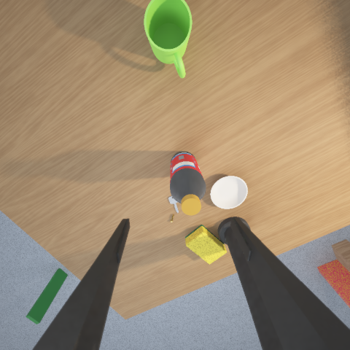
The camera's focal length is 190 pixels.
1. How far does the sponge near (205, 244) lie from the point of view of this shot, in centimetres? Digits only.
52.4
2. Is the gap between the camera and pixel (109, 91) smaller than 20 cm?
No
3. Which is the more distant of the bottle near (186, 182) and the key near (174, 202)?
key
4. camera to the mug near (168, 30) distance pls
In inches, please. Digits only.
14.3
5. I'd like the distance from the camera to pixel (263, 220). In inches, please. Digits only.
21.2
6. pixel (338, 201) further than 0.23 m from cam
Yes
